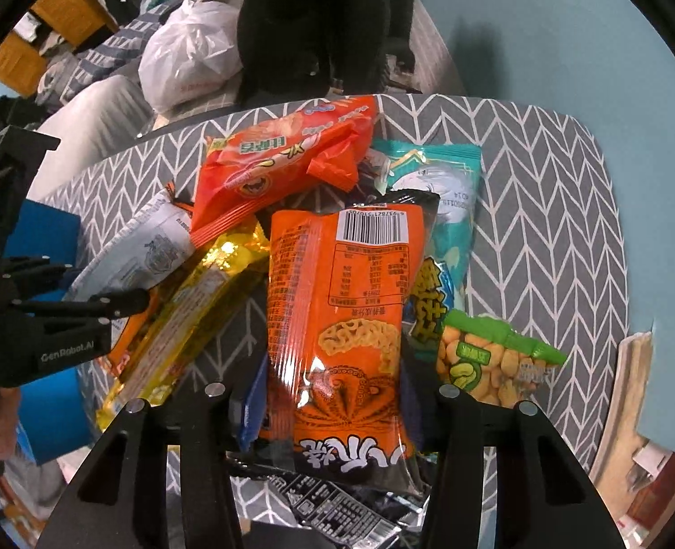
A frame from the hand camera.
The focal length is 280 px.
Query: Estimate the camera's range to the point at (278, 274).
Result: 117 millimetres
Query: How far does the orange pack at pixel (344, 320) lie from the point of view of this shot?
Result: 103 millimetres
Query: The point at (233, 428) vs the point at (365, 358): is the first one nearer the camera?
Result: Yes
Query: What's the depth to the point at (290, 425)?
Result: 90 millimetres
Query: Checking: how far is the point at (278, 274) from the orange pack at pixel (344, 320)?
Result: 35 millimetres
